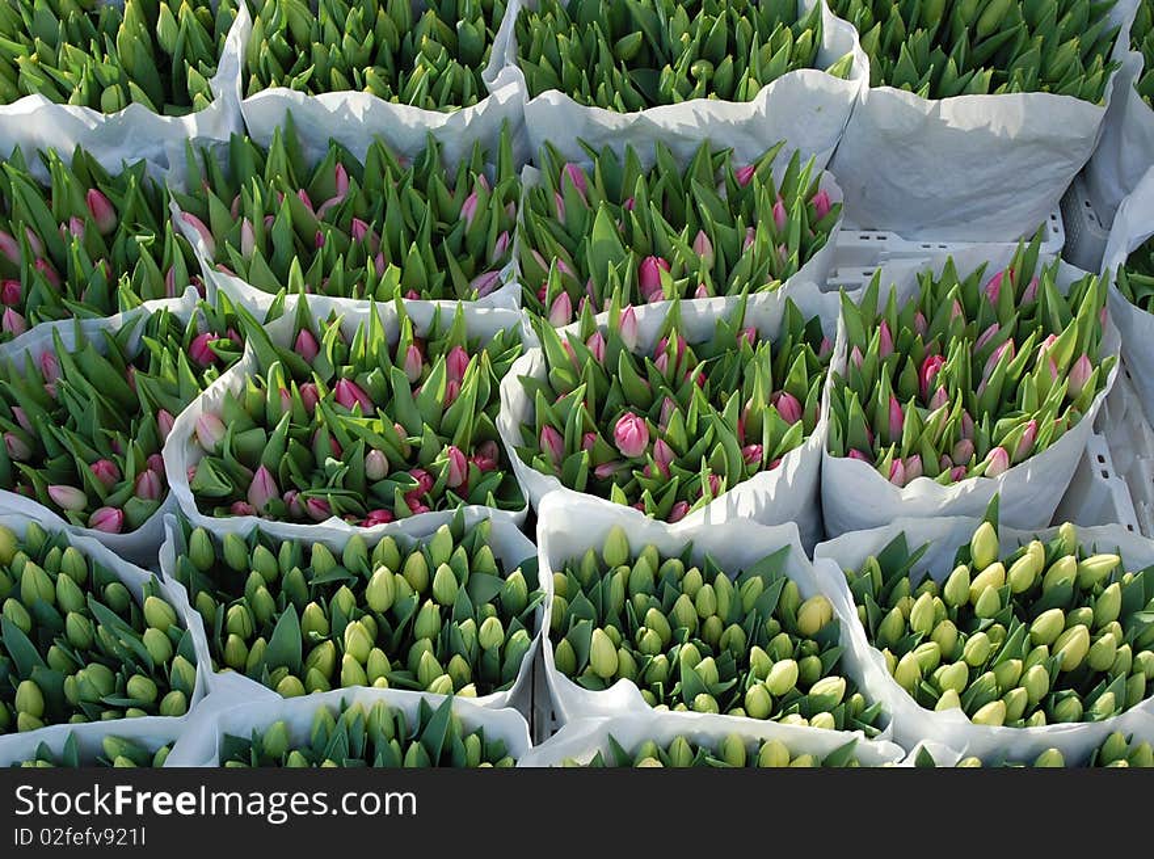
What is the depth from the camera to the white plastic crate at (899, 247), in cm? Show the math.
Edges: (833, 252), (1064, 231)
Real size across the view ≈ 33.1 cm
Apparent size = √((1064 - 833)² + (252 - 231)²) = 232 px
Focal length ≈ 1250 px
Distance = focal length · real size / apparent size = 1250 · 33.1 / 232 = 178.3 cm
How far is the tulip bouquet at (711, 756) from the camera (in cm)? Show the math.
Edges: (562, 759), (859, 759)
Real size across the view ≈ 27.8 cm
Apparent size = 859 - 562 = 297 px
Distance = focal length · real size / apparent size = 1250 · 27.8 / 297 = 117.0 cm
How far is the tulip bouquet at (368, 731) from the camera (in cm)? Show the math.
Edges: (222, 735), (503, 737)
Real size across the view ≈ 26.2 cm
Apparent size = √((503 - 222)² + (737 - 735)²) = 281 px
Distance = focal length · real size / apparent size = 1250 · 26.2 / 281 = 116.5 cm
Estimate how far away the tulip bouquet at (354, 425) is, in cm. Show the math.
Edges: (183, 479), (524, 495)
Real size across the view ≈ 37.3 cm
Apparent size = √((524 - 183)² + (495 - 479)²) = 341 px
Distance = focal length · real size / apparent size = 1250 · 37.3 / 341 = 136.7 cm
